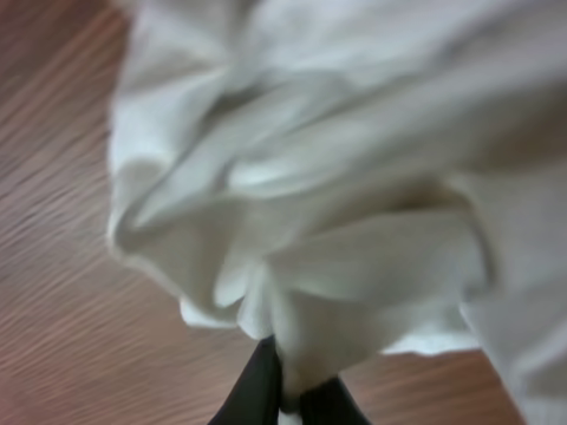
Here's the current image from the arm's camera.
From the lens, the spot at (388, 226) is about 9.4 centimetres away.
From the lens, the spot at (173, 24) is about 8.9 centimetres away.
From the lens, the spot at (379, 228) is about 9.4 centimetres away.
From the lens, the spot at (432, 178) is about 9.1 centimetres away.
